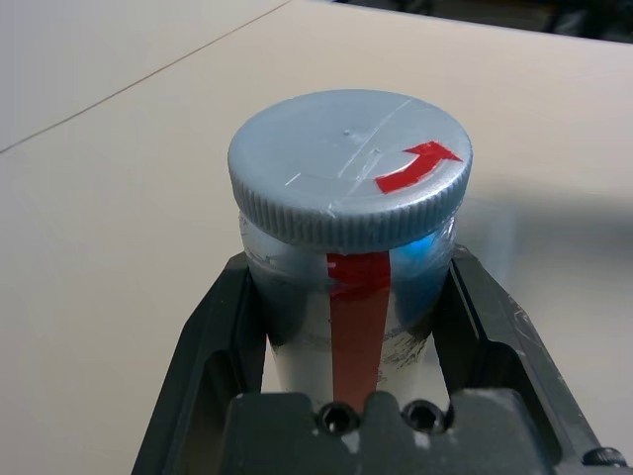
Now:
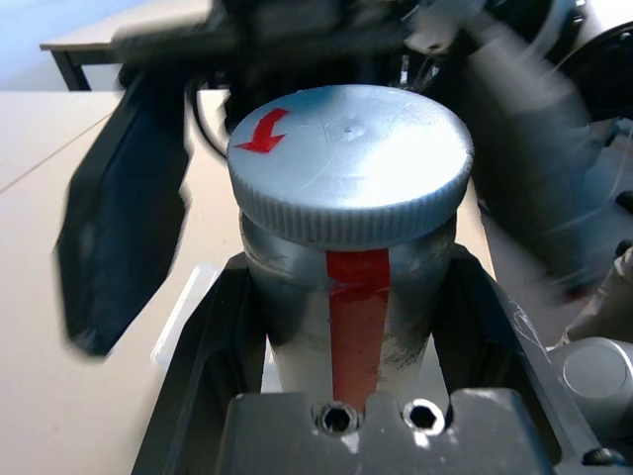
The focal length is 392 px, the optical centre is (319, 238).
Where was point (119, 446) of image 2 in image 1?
hidden
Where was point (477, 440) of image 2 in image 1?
on the gripper
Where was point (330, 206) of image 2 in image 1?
moved
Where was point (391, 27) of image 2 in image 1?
out of view
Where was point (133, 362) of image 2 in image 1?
hidden
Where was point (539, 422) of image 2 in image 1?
on the gripper
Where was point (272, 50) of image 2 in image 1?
out of view
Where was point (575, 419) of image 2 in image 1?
on the gripper
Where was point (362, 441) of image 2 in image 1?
on the gripper
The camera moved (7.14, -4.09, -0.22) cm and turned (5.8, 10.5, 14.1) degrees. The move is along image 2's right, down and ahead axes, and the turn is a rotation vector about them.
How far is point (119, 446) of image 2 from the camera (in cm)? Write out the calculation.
Same point in image 1: hidden, so can't triangulate
Estimated depth ~ 24.4 cm
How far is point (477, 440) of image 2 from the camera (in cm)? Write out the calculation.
Same point in image 1: it moves with the camera, so can't triangulate
Estimated depth ~ 6.2 cm
